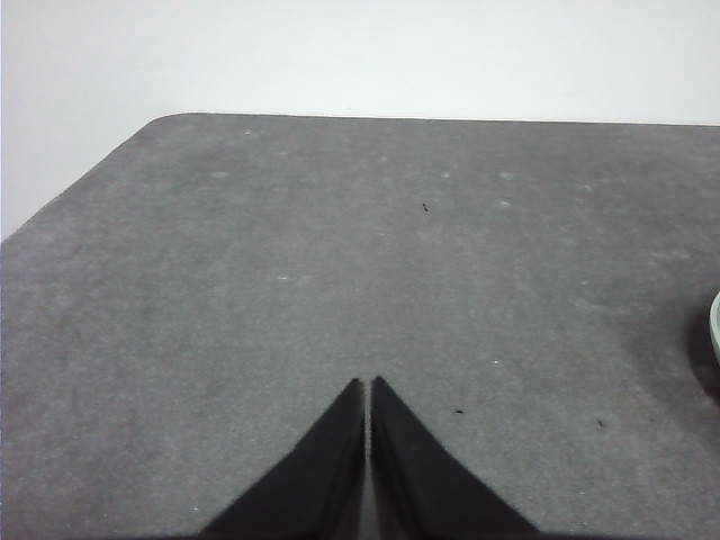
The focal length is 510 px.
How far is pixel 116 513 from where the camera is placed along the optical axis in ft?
0.716

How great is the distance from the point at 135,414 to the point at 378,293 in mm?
167

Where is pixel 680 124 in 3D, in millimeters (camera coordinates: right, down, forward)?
(428, -201, 705)

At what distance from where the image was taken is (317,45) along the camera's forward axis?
2.106 feet

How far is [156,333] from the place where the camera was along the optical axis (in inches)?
12.40

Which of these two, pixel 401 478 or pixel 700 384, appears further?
pixel 700 384

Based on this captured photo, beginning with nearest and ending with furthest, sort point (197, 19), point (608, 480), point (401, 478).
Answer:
point (401, 478)
point (608, 480)
point (197, 19)

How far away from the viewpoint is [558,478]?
0.778 feet

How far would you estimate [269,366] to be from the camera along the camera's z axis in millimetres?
294

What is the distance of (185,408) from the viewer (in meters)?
0.266

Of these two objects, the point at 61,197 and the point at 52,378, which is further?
the point at 61,197

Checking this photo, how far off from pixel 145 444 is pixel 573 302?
0.278 m

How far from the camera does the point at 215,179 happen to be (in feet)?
1.677

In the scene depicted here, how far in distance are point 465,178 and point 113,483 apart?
41.7 centimetres

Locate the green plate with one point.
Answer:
(716,327)

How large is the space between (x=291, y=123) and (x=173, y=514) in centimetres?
54.4

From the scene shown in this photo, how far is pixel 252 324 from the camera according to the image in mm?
324

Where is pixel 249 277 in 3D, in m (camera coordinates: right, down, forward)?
(-0.086, 0.005, 0.368)
